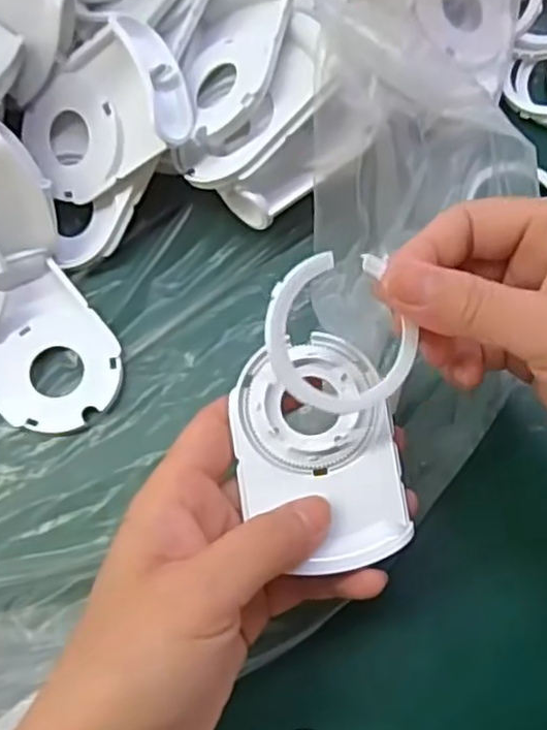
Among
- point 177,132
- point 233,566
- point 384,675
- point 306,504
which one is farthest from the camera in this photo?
point 177,132

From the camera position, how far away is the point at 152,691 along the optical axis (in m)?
0.200

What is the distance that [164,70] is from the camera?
0.326 m

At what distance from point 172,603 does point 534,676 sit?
0.163 m

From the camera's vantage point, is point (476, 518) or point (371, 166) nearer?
point (476, 518)

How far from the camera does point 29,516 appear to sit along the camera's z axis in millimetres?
313

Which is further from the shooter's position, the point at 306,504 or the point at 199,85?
the point at 199,85

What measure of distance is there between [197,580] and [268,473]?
0.180 feet

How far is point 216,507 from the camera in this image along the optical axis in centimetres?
24.6

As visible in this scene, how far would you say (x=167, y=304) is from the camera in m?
0.351

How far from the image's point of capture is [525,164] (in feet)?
0.937

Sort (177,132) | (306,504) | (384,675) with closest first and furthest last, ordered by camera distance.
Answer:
1. (306,504)
2. (384,675)
3. (177,132)

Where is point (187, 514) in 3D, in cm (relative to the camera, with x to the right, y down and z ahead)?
(-2.7, 4.9, 23.6)

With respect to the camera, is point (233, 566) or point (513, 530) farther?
point (513, 530)

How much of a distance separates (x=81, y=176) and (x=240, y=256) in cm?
7.9

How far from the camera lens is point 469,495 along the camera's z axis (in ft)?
0.974

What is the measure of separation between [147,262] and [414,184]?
0.130 meters

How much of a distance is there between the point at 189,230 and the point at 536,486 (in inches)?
7.92

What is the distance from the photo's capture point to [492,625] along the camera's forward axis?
0.285 metres

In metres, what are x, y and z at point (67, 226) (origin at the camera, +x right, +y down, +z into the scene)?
(-0.095, -0.063, 0.369)

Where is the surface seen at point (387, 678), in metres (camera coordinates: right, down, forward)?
(0.046, 0.127, 0.279)

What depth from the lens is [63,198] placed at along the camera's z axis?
0.357 metres

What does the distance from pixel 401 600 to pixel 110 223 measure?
0.693 ft
